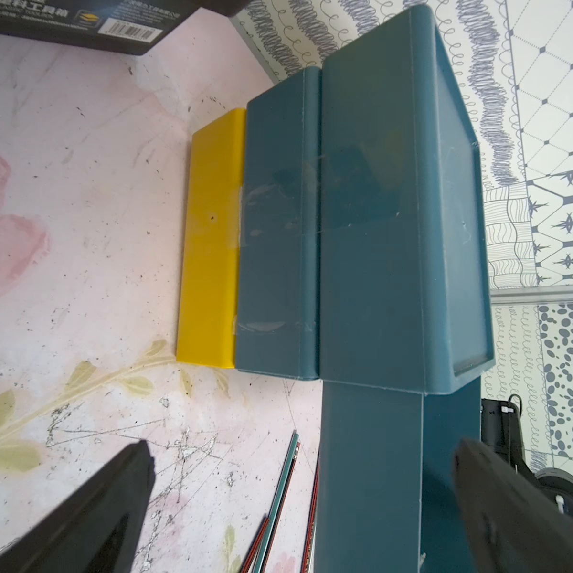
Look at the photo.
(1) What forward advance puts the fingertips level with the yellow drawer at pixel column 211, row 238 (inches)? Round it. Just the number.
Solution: 7
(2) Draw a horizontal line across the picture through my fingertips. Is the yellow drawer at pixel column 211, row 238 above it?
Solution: yes
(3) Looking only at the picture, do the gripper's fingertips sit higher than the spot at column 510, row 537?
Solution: yes
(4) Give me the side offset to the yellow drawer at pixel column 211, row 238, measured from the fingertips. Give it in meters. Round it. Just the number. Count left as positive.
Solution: 0.08
